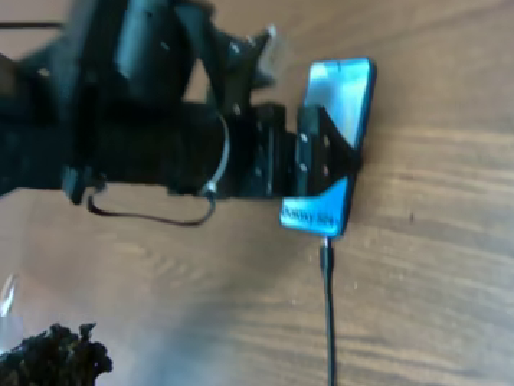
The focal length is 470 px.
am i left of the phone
Yes
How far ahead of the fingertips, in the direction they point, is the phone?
About 0.35 m
